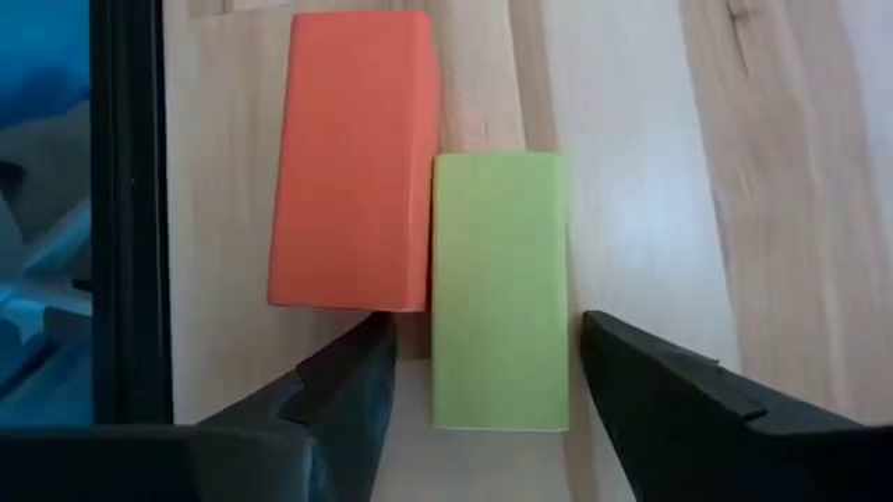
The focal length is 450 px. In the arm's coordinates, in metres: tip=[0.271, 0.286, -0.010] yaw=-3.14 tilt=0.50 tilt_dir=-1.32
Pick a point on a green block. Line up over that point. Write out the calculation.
Green block: pixel (500, 290)
Going straight down, the gripper lands at: (495, 329)
Offset right in the image ~ 0.002 m
Offset up in the image ~ 0.008 m
Image right, in the arm's axes = (cos(yaw), sin(yaw)) = (cos(-3.14), sin(-3.14)) = (-1.000, -0.002)
Image up, in the arm's axes = (-sin(yaw), cos(yaw)) = (0.002, -1.000)
Move = offset right * image right + offset up * image up = 0.002 * (-1.000, -0.002) + 0.008 * (0.002, -1.000) = (-0.002, -0.008) m
Target = tip + move = (0.271, 0.286) + (-0.002, -0.008) = (0.269, 0.278) m
Length of the move = sqrt((-0.002)**2 + (-0.008)**2) = 0.008 m
Lined up before moving (within 0.02 m)? 0.008 < 0.02, so yes
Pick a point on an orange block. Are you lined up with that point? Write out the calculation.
Orange block: pixel (352, 159)
Going straight down, the gripper lands at: (495, 329)
Offset right in the image ~ -0.024 m
Offset up in the image ~ 0.031 m
Image right, in the arm's axes = (cos(yaw), sin(yaw)) = (cos(-3.14), sin(-3.14)) = (-1.000, -0.002)
Image up, in the arm's axes = (-sin(yaw), cos(yaw)) = (0.002, -1.000)
Move = offset right * image right + offset up * image up = -0.024 * (-1.000, -0.002) + 0.031 * (0.002, -1.000) = (0.024, -0.031) m
Target = tip + move = (0.271, 0.286) + (0.024, -0.031) = (0.295, 0.255) m
Length of the move = sqrt(0.024**2 + (-0.031)**2) = 0.039 m
Lined up (within 0.02 m)? 0.039 >= 0.02, so no
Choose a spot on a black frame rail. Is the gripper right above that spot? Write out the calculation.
Black frame rail: pixel (130, 209)
Going straight down, the gripper lands at: (495, 329)
Offset right in the image ~ -0.094 m
Offset up in the image ~ 0.029 m
Image right, in the arm's axes = (cos(yaw), sin(yaw)) = (cos(-3.14), sin(-3.14)) = (-1.000, -0.002)
Image up, in the arm's axes = (-sin(yaw), cos(yaw)) = (0.002, -1.000)
Move = offset right * image right + offset up * image up = -0.094 * (-1.000, -0.002) + 0.029 * (0.002, -1.000) = (0.094, -0.029) m
Target = tip + move = (0.271, 0.286) + (0.094, -0.029) = (0.365, 0.257) m
Length of the move = sqrt(0.094**2 + (-0.029)**2) = 0.098 m
Lined up (within 0.02 m)? 0.098 >= 0.02, so no
